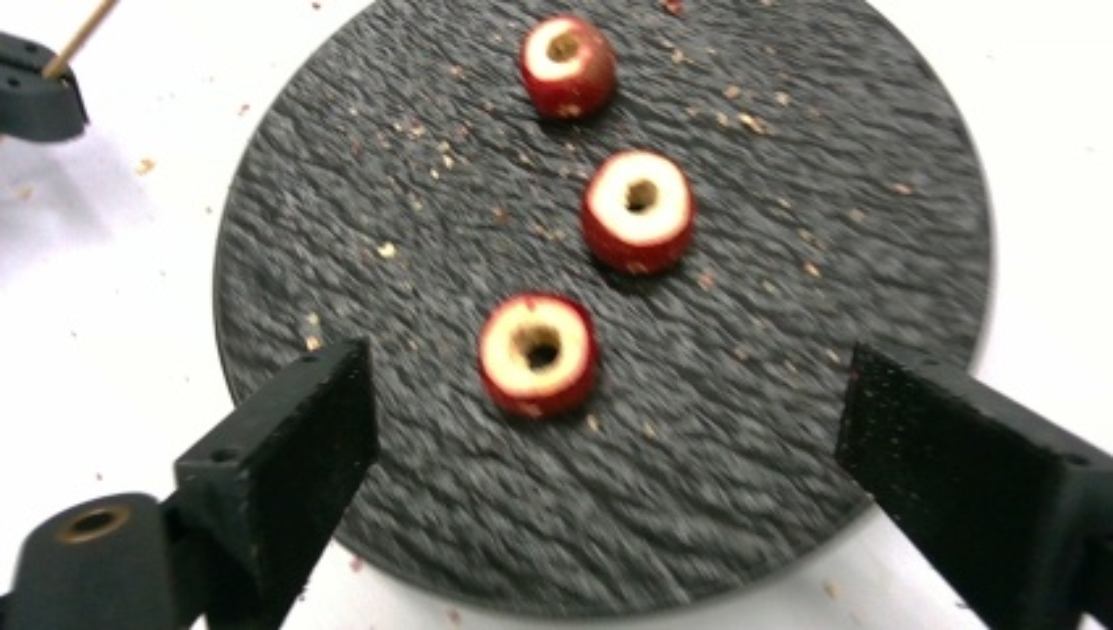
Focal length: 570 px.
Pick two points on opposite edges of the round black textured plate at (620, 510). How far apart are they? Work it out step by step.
Actual span ≈ 19.8 cm
Edges: (216, 308), (983, 308)
Span in the image = 983 - 216 = 767 px
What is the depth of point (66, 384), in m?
0.186
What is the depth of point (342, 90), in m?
0.188
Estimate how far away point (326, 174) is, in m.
0.182
